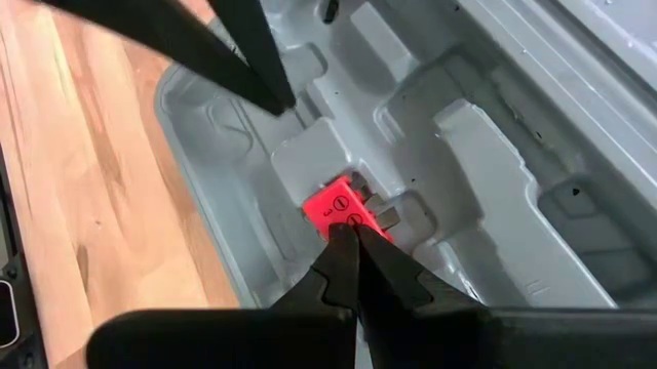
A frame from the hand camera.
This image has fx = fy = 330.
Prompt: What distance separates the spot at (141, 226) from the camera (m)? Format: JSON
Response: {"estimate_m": 0.140}

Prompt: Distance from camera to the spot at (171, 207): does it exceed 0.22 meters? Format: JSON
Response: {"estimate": false}

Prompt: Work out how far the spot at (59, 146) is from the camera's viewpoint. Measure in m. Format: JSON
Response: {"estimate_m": 0.163}

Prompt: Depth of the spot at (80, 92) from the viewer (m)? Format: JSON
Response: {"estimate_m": 0.158}

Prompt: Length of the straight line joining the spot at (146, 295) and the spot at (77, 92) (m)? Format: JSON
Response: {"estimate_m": 0.103}

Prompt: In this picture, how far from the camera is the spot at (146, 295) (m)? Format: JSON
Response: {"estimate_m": 0.141}

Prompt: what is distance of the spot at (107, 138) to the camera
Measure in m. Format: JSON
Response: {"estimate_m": 0.149}

